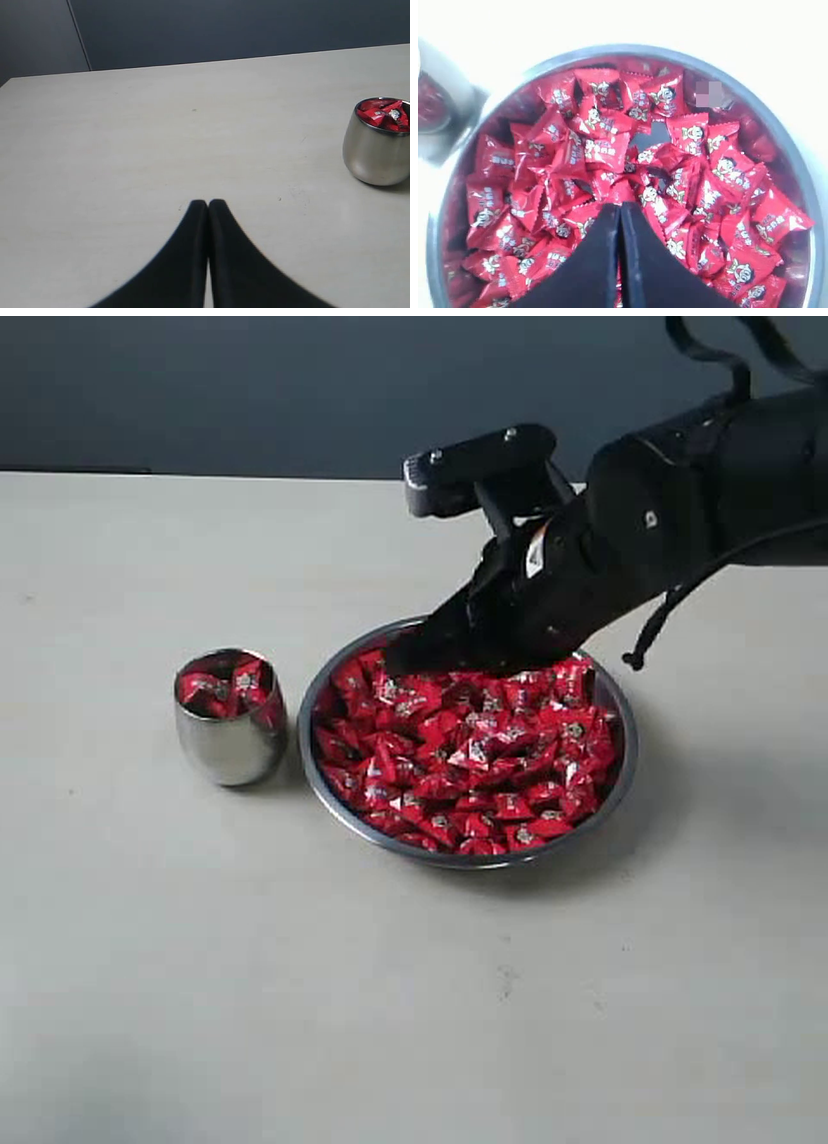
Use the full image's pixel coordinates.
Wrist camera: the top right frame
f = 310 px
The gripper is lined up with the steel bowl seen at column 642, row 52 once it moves 1.5 centimetres right and 5.3 centimetres up.
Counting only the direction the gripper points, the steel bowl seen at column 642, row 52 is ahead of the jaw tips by 11.4 centimetres.
